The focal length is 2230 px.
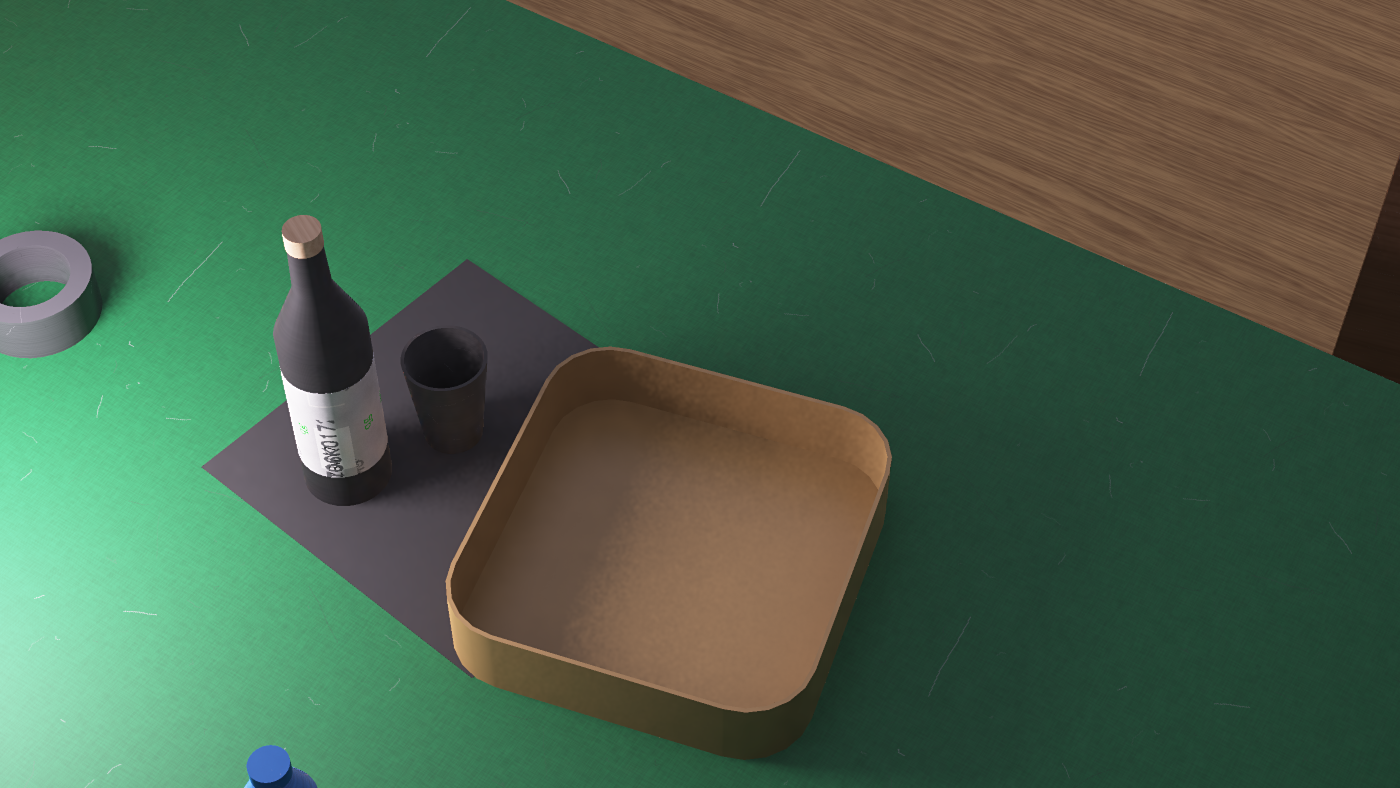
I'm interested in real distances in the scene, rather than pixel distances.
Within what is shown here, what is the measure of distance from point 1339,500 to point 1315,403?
0.354ft

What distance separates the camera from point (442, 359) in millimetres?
1933

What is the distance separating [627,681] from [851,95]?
1642mm

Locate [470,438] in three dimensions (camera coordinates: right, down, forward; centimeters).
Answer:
(-19.9, 3.9, 193.6)

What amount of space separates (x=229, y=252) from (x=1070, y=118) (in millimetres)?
1467

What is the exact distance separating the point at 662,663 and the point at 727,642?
0.185ft

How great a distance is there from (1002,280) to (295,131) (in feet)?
2.329

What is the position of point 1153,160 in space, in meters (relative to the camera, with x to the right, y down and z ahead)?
(0.633, -0.326, 3.116)

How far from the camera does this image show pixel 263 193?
215.1cm

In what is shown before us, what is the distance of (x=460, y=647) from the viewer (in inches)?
70.33

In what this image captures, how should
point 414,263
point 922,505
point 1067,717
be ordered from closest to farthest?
1. point 1067,717
2. point 922,505
3. point 414,263

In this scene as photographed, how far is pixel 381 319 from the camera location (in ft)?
6.716

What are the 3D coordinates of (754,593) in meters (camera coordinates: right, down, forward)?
(0.045, 0.165, 1.849)

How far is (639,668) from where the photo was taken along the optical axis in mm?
1802

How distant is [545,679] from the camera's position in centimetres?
175.7

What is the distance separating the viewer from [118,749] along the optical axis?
1.756 metres

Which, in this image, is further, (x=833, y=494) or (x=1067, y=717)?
(x=833, y=494)

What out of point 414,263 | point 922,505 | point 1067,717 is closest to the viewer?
point 1067,717

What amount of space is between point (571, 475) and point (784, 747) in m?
0.323

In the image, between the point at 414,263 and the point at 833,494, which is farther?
the point at 414,263

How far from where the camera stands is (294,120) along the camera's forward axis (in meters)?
2.216

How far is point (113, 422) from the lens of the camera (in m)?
1.968
